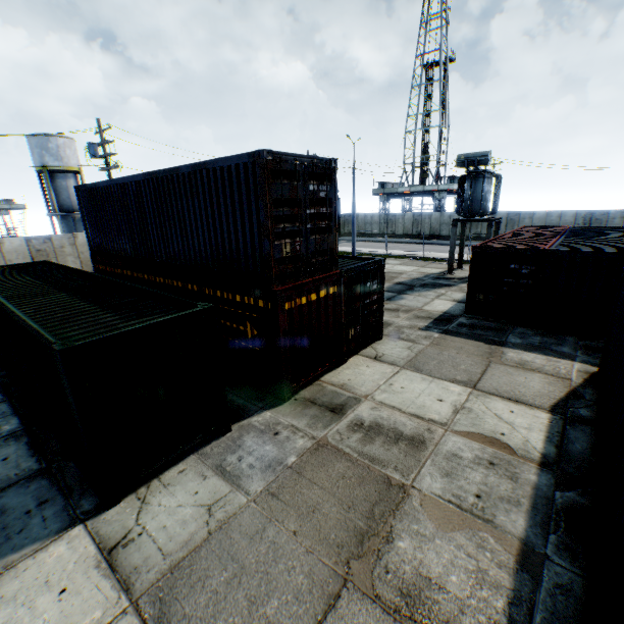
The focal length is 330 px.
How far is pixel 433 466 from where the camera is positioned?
6235 mm

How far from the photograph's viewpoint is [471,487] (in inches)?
226

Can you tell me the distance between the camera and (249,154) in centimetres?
714

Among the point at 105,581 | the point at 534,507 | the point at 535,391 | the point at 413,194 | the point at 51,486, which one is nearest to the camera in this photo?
the point at 105,581

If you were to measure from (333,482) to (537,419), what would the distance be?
5032 mm

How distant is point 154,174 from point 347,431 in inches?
361

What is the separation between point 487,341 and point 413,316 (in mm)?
3422

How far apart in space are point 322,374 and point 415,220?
3841cm

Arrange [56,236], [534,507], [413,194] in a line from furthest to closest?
[413,194], [56,236], [534,507]

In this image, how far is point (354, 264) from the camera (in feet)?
36.2

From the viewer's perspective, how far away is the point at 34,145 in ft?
109

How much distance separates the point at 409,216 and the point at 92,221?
1490 inches

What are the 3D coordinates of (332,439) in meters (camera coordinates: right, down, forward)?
(0.46, 2.77, 7.07)

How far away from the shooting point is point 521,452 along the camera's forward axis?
6483 mm

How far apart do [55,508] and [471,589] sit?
264 inches

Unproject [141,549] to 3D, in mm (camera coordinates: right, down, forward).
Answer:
(-2577, 3583, 4970)

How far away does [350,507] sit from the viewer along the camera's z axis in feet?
18.0

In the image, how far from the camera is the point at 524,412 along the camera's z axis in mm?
7679

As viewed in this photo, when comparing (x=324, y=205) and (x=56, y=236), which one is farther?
(x=56, y=236)

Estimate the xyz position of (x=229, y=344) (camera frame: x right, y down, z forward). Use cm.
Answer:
(-238, 93, 954)

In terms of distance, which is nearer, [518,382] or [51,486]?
[51,486]

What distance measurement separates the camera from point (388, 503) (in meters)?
5.52

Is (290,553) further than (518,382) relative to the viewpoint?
No
